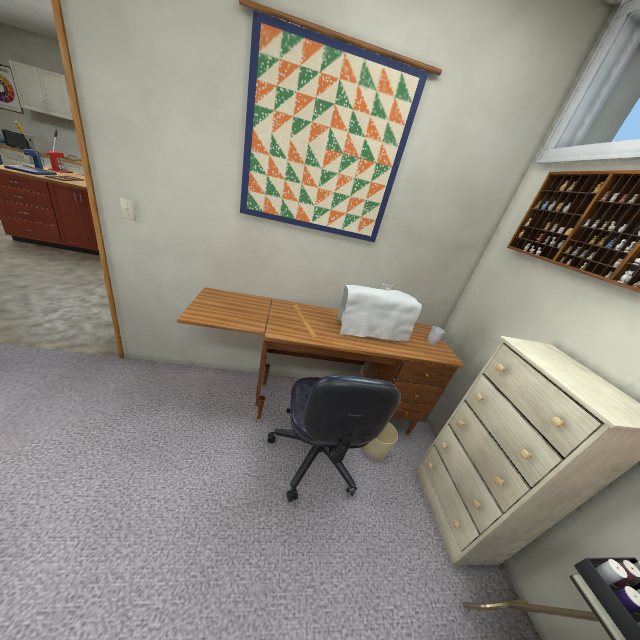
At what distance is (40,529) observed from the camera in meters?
1.09

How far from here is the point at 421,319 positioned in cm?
205.0

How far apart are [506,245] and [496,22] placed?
3.620ft

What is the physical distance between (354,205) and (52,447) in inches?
85.56

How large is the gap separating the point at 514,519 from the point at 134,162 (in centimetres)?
255.4

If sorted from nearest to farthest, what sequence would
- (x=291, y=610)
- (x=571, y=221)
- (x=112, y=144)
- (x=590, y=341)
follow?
(x=291, y=610) → (x=590, y=341) → (x=571, y=221) → (x=112, y=144)

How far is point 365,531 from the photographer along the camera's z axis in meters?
1.35

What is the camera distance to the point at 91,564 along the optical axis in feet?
3.39

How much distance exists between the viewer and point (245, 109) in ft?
4.35

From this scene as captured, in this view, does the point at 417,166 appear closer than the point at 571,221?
No

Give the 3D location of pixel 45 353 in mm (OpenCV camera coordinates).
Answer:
(-2042, 249, 1887)

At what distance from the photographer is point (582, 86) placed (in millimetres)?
1313

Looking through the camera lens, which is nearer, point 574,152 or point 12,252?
point 574,152

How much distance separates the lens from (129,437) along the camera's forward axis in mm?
1498

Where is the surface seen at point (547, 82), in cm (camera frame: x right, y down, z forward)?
(122.4, -127.8, 136.5)

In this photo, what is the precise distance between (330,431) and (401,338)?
76.4cm

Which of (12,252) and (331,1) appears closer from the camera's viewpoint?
(331,1)

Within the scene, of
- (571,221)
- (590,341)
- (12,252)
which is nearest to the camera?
(590,341)

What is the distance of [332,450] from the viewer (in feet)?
4.21

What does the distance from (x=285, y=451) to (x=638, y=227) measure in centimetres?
201.6

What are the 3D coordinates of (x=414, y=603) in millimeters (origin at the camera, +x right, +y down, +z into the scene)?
(426, 1279, 1145)

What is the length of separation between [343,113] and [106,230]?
155.2cm

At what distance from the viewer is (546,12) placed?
4.042 feet
